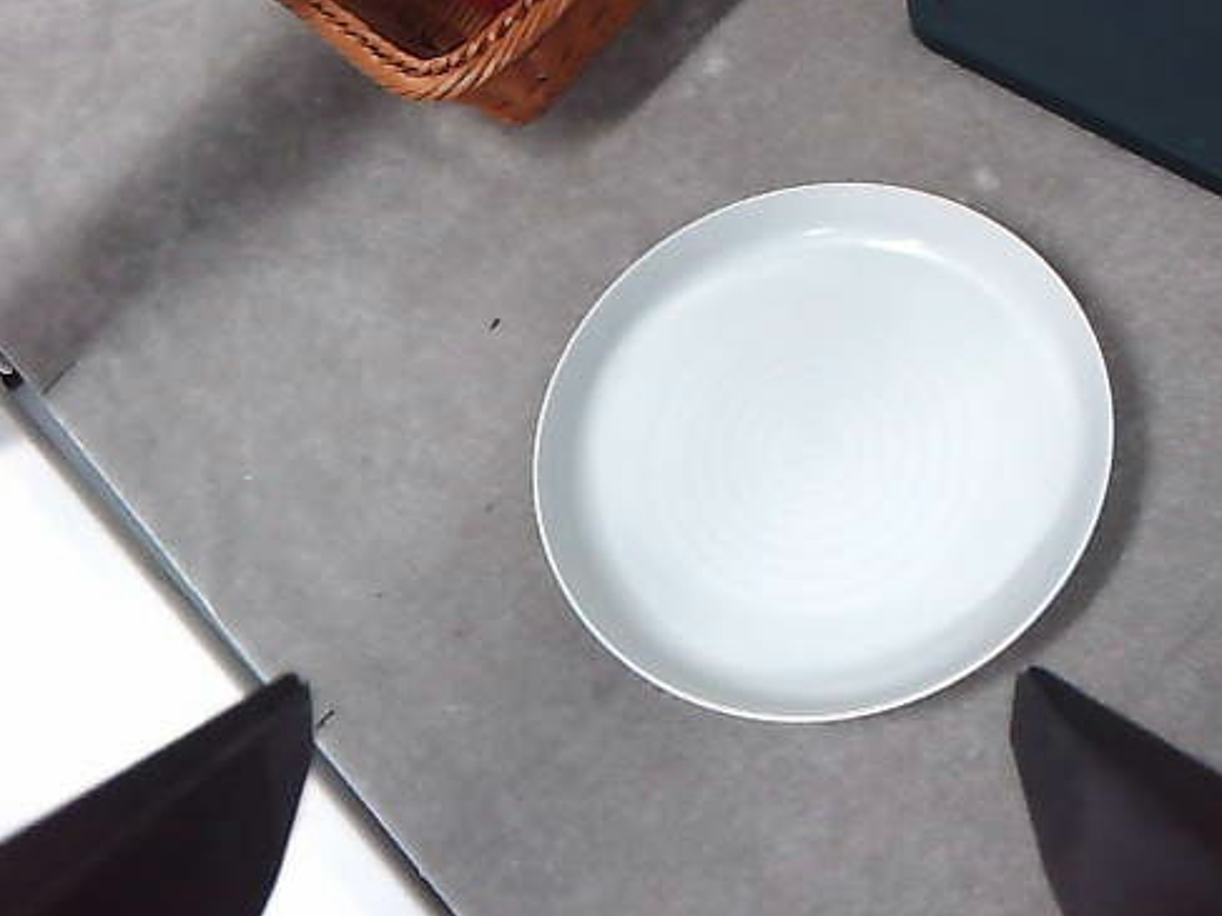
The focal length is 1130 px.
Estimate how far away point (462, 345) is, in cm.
44.4
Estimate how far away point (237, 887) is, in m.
0.10
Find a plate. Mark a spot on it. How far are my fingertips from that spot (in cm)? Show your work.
Where the fingertips would meet: at (671, 707), depth ~ 12.3 cm
Plate: at (824, 458), depth ~ 37.2 cm
Forward = object depth - fingertip depth = 37.2 - 12.3 = 24.9 cm
Right of the fingertips ~ 5.2 cm
Down from the fingertips ~ -2.2 cm
Distance = sqrt(forward**2 + right**2 + down**2) = sqrt(24.9**2 + 5.2**2 + (-2.2)**2) = 25.5 cm
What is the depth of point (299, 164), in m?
0.51
